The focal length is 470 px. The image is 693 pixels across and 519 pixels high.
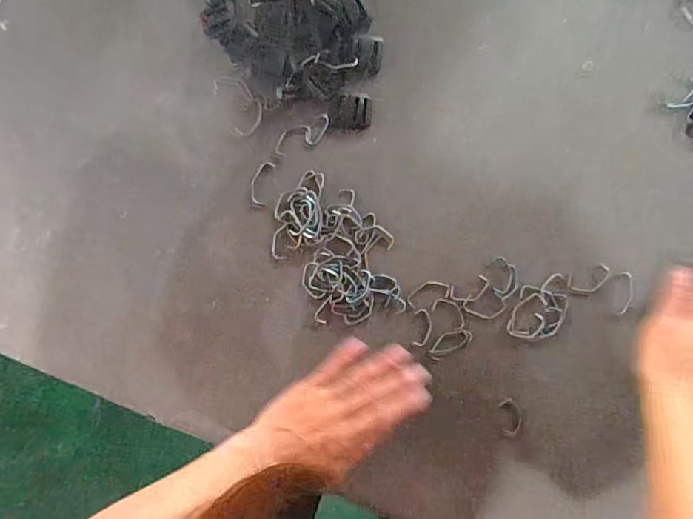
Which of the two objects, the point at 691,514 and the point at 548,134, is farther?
the point at 548,134

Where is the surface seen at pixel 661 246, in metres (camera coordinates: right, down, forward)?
(0.271, -0.012, 0.401)

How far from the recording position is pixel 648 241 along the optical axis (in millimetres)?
403

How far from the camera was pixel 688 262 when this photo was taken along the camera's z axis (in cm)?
39.3

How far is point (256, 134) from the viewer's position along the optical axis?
40.4 centimetres

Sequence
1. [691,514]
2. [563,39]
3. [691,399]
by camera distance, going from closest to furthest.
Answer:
[691,514] < [691,399] < [563,39]

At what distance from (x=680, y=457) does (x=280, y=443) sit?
11.60 inches

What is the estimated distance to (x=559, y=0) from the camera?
0.40m

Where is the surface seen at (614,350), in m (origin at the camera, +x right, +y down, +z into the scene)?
(0.231, 0.079, 0.405)

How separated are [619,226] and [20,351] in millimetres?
539

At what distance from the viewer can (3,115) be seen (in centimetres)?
40.1

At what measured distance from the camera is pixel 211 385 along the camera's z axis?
0.42 metres

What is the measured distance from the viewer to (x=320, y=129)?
402 millimetres

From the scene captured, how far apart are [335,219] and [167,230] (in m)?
0.15

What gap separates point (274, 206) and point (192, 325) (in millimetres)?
130

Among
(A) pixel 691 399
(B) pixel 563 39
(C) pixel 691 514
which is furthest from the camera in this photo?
(B) pixel 563 39

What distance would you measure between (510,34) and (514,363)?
0.936 feet

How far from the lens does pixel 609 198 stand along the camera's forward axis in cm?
40.3

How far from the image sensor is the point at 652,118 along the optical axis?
0.40 m

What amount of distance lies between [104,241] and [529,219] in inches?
14.76

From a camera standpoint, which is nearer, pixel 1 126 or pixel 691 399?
pixel 691 399

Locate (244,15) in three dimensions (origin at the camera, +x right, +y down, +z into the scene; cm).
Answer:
(-8.7, -20.9, 39.5)

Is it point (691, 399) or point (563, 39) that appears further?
point (563, 39)
